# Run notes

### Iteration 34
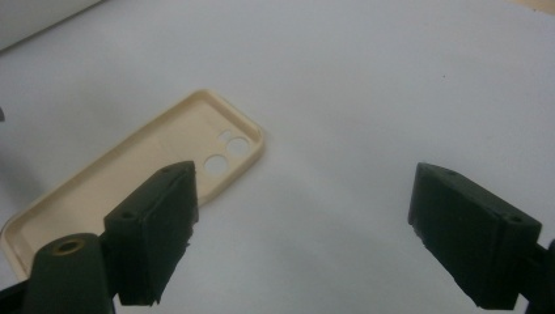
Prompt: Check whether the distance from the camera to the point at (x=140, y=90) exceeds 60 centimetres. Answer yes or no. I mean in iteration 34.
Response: No.

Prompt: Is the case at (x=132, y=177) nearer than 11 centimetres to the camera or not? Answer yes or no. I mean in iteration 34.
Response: No.


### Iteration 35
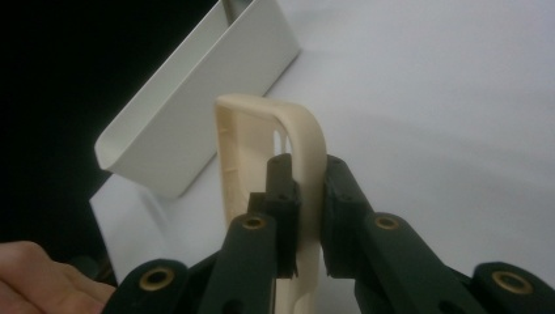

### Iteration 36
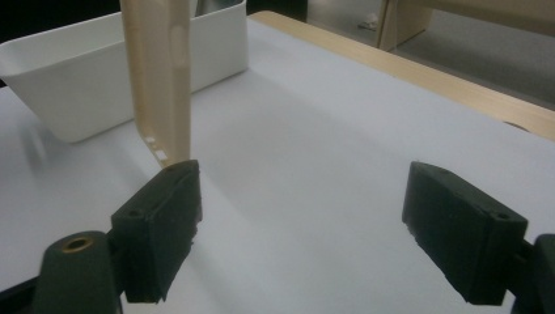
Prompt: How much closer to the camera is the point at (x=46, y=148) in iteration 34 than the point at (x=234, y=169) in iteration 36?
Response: 7.0 centimetres.


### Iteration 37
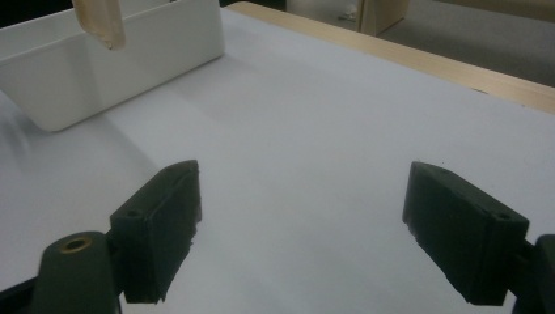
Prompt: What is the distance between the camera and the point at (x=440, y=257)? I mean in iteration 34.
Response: 8.3 centimetres.

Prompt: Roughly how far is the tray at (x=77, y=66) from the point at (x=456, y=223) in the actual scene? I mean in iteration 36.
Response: 34.0 centimetres.


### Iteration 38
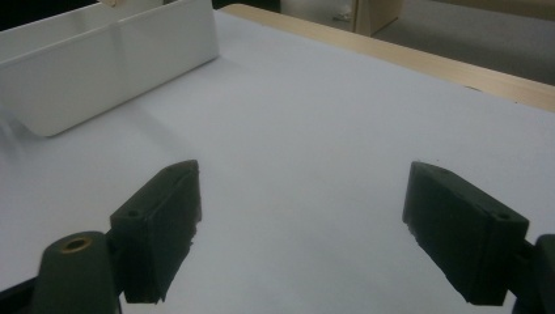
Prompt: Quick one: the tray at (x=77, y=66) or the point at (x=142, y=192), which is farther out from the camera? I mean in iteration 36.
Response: The tray at (x=77, y=66).

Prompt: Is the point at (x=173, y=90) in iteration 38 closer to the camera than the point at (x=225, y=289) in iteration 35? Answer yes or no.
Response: No.

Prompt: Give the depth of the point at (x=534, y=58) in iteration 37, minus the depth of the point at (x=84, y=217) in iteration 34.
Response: 140.6 centimetres.

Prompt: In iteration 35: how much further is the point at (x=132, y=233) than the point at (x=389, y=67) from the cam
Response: 8.9 centimetres.

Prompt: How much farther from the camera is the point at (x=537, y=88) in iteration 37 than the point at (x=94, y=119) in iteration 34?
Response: 12.2 centimetres.

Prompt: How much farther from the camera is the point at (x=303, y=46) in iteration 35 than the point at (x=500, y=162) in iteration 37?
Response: 12.7 centimetres.

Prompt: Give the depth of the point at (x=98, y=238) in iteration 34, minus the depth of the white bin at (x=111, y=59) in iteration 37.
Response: -26.5 centimetres.

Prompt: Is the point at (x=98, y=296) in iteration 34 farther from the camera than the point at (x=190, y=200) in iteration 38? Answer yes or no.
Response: No.

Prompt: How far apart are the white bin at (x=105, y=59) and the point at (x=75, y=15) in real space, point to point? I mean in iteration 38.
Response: 10.0 centimetres.

